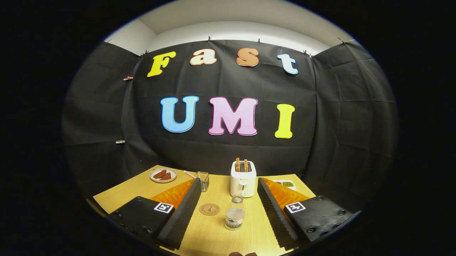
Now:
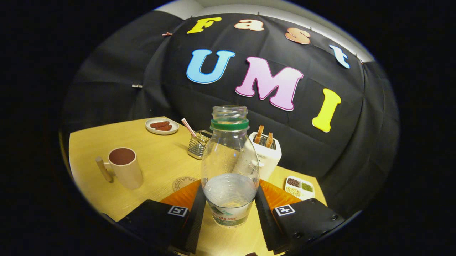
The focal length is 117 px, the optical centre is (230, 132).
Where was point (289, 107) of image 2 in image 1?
[253, 132]
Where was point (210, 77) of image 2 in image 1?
[184, 125]
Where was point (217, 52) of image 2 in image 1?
[183, 99]
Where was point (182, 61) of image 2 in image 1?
[153, 111]
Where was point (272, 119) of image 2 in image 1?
[243, 145]
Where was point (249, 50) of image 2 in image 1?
[209, 90]
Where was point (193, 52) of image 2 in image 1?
[162, 102]
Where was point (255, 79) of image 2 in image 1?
[221, 118]
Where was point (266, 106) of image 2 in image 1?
[236, 137]
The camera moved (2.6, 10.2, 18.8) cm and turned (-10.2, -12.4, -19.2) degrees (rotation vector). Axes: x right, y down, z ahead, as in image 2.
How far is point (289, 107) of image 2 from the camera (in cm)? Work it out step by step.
In image 1: (253, 132)
Lens distortion: too large to triangulate
Estimated depth: about 57.4 cm
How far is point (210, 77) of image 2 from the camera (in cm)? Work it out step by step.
In image 1: (184, 125)
Lens distortion: too large to triangulate
Estimated depth: about 65.2 cm
